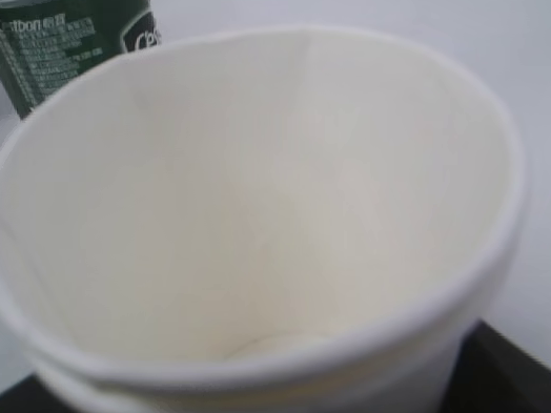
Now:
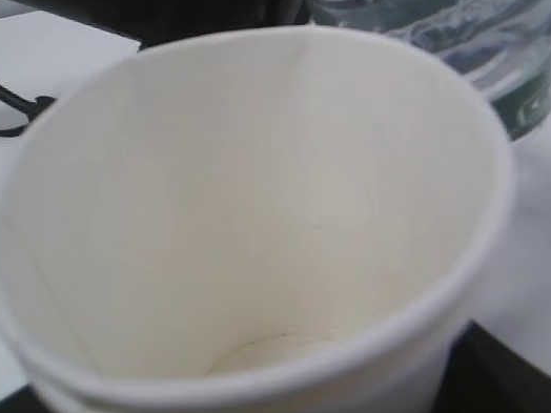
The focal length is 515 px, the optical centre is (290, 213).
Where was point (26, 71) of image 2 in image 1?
out of view
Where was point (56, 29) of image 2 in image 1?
out of view
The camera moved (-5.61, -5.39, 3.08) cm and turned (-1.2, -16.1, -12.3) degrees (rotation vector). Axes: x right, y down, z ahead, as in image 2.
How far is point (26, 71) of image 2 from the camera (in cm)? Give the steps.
Same point in image 1: out of view, so can't triangulate
Estimated depth ≈ 45.7 cm
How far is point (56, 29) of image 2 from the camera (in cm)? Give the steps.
Same point in image 1: out of view, so can't triangulate
Estimated depth ≈ 54.7 cm
